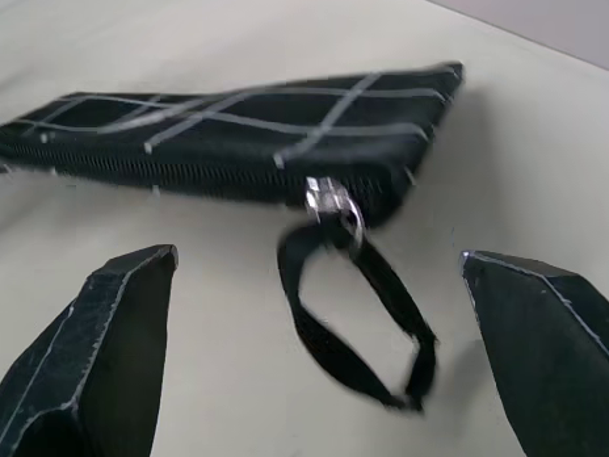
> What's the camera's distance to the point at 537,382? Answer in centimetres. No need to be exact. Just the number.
8
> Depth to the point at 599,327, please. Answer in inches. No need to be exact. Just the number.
3
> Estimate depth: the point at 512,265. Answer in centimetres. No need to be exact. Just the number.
9
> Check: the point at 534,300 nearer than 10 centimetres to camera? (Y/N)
Y
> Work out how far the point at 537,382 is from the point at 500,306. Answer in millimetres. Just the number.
16
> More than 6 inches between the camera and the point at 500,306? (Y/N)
N
